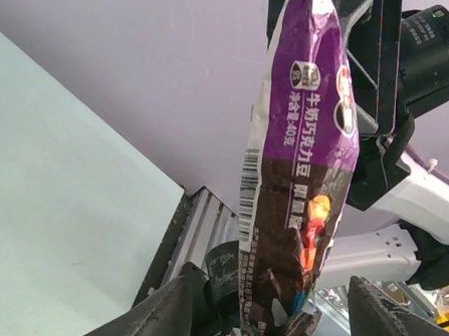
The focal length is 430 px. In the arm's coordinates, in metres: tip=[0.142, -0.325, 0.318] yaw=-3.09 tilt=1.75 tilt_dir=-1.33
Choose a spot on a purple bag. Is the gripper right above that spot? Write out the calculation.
Purple bag: at (301, 151)
Spot straight below the gripper: below the image
Gap right in the image ≈ -0.030 m
Gap up in the image ≈ -0.001 m
Image right, in the arm's axes = (cos(yaw), sin(yaw)) = (cos(-3.09), sin(-3.09)) = (-0.999, -0.052)
Image up, in the arm's axes = (-sin(yaw), cos(yaw)) = (0.052, -0.999)
Move = gap right × image right + gap up × image up = -0.030 × (-0.999, -0.052) + (-0.001) × (0.052, -0.999) = (0.030, 0.003) m
Goal = tip + move = (0.142, -0.325) + (0.030, 0.003) = (0.172, -0.322) m
Distance to move = √(0.030² + 0.003²) = 0.030 m
Lined up (within 0.02 m)? 0.030 ≥ 0.02, so no
